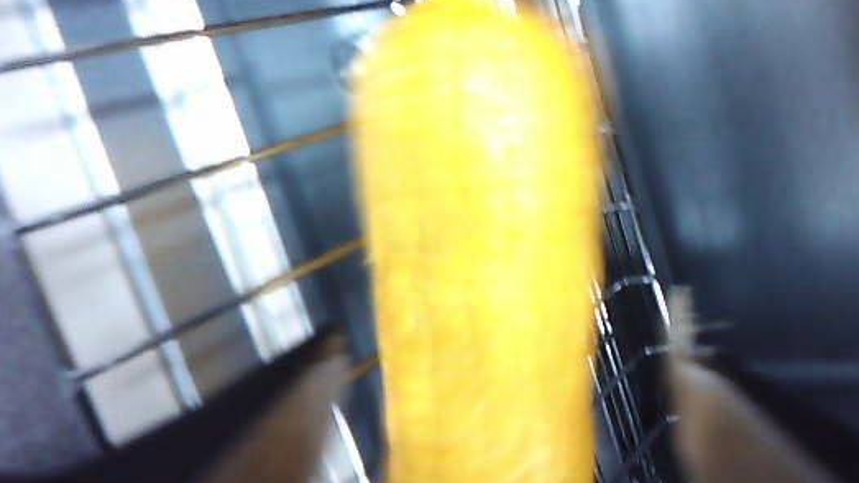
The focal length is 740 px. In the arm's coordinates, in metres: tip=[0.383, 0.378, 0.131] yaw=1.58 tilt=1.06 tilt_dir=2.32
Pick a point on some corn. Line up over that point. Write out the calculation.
Corn: pixel (483, 301)
Spot straight below the gripper: (510, 340)
Offset right in the image ≈ -0.008 m
Offset up in the image ≈ 0.006 m
Image right, in the arm's axes = (cos(yaw), sin(yaw)) = (cos(1.58), sin(1.58)) = (-0.009, 1.000)
Image up, in the arm's axes = (-sin(yaw), cos(yaw)) = (-1.000, -0.009)
Move = offset right × image right + offset up × image up = -0.008 × (-0.009, 1.000) + 0.006 × (-1.000, -0.009) = (-0.006, -0.008) m
Target = tip + move = (0.383, 0.378) + (-0.006, -0.008) = (0.377, 0.370) m
Distance to move = √((-0.006)² + (-0.008)²) = 0.010 m
Lined up to begin with (within 0.02 m)? 0.010 < 0.02, so yes
